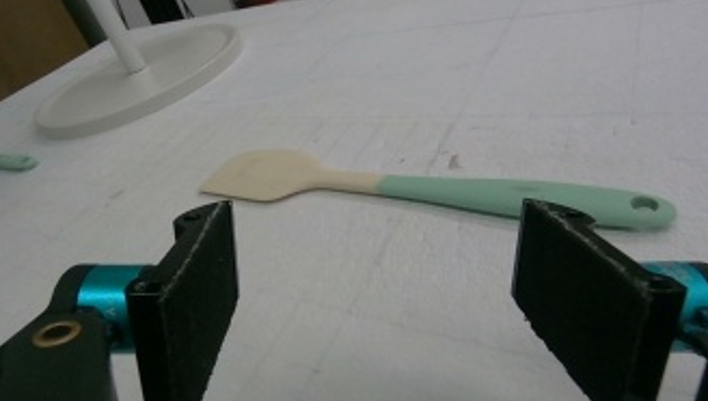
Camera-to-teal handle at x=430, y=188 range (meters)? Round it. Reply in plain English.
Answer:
Close to 0.19 meters.
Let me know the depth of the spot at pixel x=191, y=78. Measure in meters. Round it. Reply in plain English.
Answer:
That's 0.38 meters.
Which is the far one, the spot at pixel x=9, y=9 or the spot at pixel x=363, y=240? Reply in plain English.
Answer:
the spot at pixel x=9, y=9
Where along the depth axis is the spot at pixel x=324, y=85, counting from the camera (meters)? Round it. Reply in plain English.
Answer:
Roughly 0.32 meters.
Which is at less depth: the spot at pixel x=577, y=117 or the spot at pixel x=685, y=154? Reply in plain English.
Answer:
The spot at pixel x=685, y=154.
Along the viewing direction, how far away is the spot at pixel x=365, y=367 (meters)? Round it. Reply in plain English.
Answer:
I'd say 0.14 meters.
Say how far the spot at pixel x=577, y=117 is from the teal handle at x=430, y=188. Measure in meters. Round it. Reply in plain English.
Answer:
Looks like 0.08 meters.
